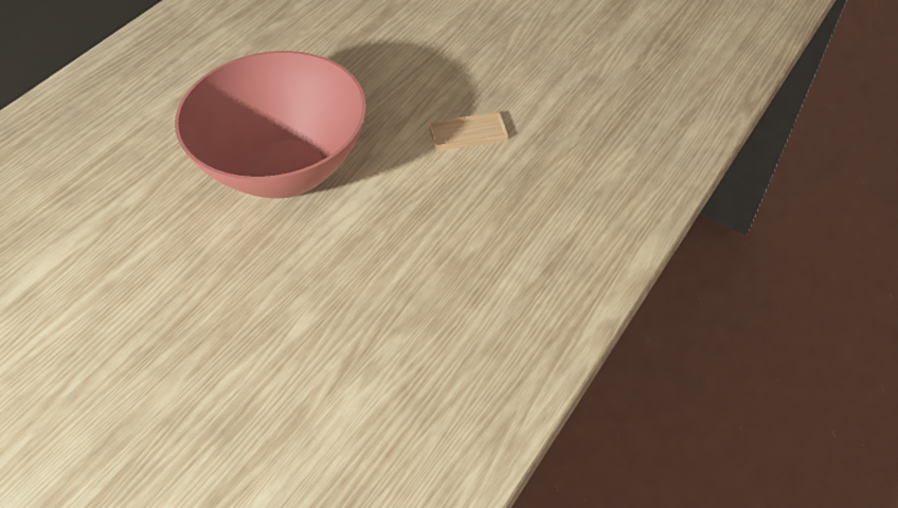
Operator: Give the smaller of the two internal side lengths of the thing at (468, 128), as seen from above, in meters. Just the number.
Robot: 0.042
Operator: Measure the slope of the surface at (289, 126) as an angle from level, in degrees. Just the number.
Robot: 49
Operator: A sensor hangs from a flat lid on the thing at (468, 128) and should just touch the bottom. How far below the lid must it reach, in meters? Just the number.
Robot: 0.008
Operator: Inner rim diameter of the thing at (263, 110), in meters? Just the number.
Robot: 0.215
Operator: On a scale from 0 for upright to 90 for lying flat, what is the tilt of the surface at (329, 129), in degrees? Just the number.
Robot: 38
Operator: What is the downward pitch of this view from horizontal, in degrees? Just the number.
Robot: 52
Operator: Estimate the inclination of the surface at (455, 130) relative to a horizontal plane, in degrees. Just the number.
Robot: 0
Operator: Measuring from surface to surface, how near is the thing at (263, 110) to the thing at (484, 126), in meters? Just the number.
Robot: 0.110
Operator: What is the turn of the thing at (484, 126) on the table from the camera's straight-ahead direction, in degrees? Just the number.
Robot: 79
